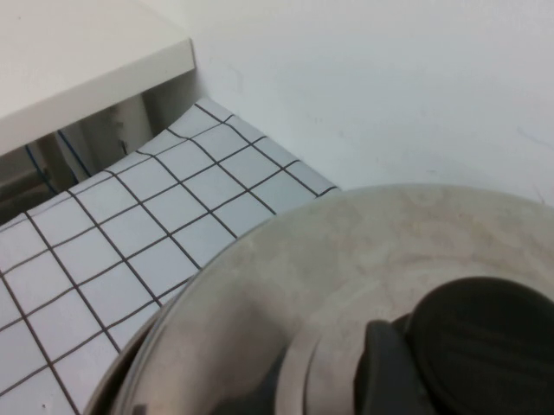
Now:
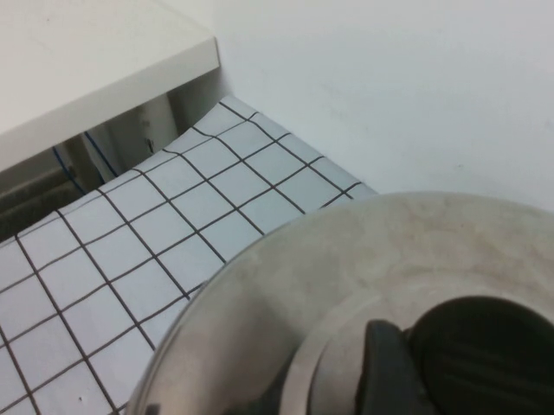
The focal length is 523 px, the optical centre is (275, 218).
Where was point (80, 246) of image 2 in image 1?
[47, 249]
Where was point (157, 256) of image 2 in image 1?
[127, 259]
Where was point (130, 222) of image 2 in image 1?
[100, 225]
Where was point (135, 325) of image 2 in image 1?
[102, 330]
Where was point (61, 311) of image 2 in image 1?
[26, 316]
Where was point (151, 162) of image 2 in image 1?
[123, 164]
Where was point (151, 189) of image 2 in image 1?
[123, 191]
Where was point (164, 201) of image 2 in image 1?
[136, 203]
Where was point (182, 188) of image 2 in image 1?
[154, 190]
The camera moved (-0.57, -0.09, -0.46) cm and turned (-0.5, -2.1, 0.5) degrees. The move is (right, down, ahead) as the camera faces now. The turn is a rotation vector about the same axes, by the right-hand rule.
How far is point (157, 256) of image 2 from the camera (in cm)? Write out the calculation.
In image 1: (127, 259)
Lens distortion: small
Corrected for the turn = (127, 259) rotated by (0.5, 2.1, -0.5) degrees = (148, 255)
Disparity in x = 148 - 157 = -9 px, too small to triangulate
Estimated depth ≈ 43.2 cm
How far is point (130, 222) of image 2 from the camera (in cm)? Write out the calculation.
In image 1: (100, 225)
Lens distortion: small
Corrected for the turn = (100, 225) rotated by (0.5, 2.1, -0.5) degrees = (121, 222)
Disparity in x = 121 - 130 = -9 px, too small to triangulate
Estimated depth ≈ 46.1 cm
